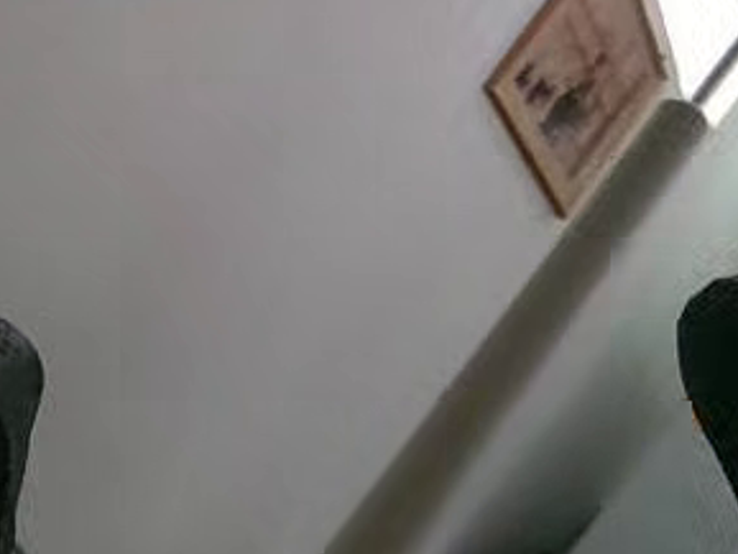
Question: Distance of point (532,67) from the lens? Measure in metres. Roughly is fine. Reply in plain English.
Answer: Relative to the camera, point (532,67) sits at a depth of 1.25 m.

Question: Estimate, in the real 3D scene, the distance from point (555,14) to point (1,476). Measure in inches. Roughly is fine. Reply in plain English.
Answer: distance from point (555,14) to point (1,476) is roughly 48 in

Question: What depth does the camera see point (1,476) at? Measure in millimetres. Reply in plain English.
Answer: Point (1,476) has a depth from the camera of 85 mm.

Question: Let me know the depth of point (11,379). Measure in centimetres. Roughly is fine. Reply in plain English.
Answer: Point (11,379) lies at roughly 9 cm from the camera.

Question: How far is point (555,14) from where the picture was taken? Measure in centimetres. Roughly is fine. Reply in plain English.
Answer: Looking through the camera, point (555,14) is about 123 cm away.

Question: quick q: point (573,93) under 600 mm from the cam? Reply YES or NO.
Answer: NO.

